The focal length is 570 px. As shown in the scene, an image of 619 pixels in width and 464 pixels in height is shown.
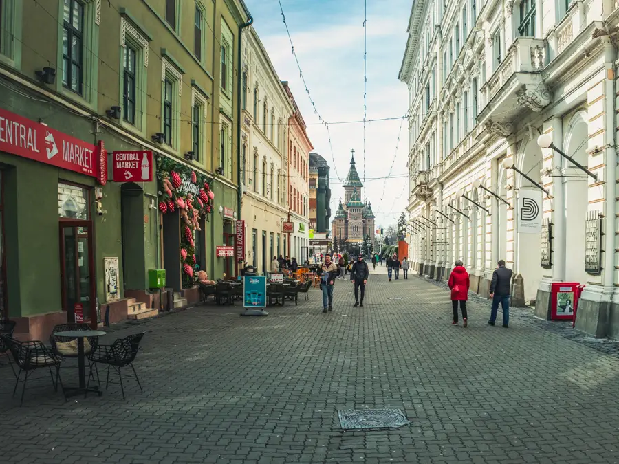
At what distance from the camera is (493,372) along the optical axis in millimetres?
8237

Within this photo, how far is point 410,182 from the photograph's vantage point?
55307 mm

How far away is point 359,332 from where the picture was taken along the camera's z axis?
12.7 meters

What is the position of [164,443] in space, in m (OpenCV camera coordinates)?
(-1.33, 1.95, 5.34)

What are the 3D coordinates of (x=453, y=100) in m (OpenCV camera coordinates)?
(7.47, -6.81, 29.55)

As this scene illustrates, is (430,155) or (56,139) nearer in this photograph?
(56,139)

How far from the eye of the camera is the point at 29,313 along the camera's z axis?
10.7 m

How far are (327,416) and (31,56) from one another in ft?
29.1

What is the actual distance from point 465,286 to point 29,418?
9.97m

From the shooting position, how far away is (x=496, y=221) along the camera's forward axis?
21.6 meters

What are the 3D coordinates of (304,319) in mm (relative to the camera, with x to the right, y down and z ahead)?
(-131, 2348, 15351)

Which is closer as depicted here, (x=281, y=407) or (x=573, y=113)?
(x=281, y=407)

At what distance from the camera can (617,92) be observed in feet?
38.6

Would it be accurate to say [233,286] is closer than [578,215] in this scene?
No

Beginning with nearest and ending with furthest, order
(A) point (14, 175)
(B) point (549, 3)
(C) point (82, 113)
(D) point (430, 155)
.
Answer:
(A) point (14, 175)
(C) point (82, 113)
(B) point (549, 3)
(D) point (430, 155)

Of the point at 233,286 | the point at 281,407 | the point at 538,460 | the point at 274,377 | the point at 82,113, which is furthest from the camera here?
the point at 233,286

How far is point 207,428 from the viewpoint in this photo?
5.77m

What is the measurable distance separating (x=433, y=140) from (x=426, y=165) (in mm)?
4264

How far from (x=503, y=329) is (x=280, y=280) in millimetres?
9336

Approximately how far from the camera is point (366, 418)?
6091 mm

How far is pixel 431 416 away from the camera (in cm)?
608

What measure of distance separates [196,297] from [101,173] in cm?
795

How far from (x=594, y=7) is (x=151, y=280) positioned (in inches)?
518
